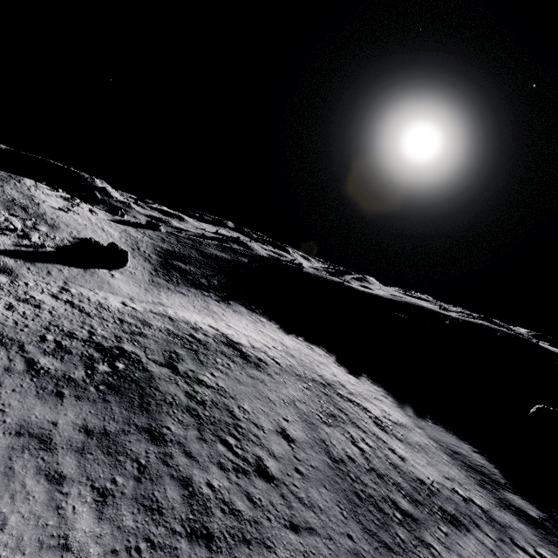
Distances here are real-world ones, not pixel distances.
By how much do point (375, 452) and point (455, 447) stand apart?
9291 millimetres

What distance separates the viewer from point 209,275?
4616 cm

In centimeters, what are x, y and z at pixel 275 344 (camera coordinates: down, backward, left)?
(678, -2873, 31)

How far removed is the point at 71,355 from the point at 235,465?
11.0m

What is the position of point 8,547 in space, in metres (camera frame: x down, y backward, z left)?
(7.15, -7.42, 7.20)

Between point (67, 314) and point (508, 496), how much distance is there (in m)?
31.9

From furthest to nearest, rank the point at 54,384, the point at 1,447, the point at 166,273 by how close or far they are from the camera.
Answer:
1. the point at 166,273
2. the point at 54,384
3. the point at 1,447

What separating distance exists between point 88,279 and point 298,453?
25506mm

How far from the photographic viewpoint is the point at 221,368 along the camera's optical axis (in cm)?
1973

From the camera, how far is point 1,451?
378 inches

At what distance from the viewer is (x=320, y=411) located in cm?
1909

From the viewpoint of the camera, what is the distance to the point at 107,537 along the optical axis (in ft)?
27.6

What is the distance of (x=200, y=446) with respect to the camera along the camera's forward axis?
12.7m

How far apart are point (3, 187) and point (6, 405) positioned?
3580cm

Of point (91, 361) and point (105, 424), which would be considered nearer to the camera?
point (105, 424)

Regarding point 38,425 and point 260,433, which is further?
point 260,433

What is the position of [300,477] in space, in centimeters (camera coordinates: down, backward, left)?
(930, -1308, -100)

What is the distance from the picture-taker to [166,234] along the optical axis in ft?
193

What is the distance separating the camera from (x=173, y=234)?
205 ft

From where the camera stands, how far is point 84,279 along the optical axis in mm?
27266

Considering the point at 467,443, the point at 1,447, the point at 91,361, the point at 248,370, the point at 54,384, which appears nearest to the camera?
the point at 1,447

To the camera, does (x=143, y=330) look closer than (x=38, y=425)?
No

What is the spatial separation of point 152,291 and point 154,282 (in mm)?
3785
